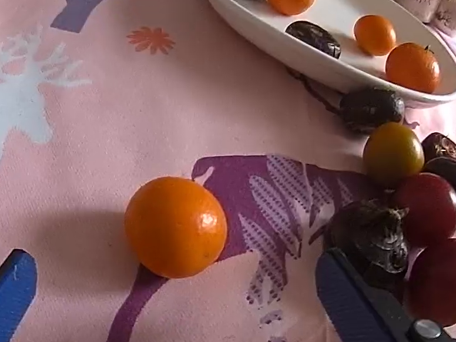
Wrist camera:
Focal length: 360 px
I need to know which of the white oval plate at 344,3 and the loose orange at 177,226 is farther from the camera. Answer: It would be the white oval plate.
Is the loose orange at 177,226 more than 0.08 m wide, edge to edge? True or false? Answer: False
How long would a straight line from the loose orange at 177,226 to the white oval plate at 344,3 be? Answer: Looks like 35.2 cm.
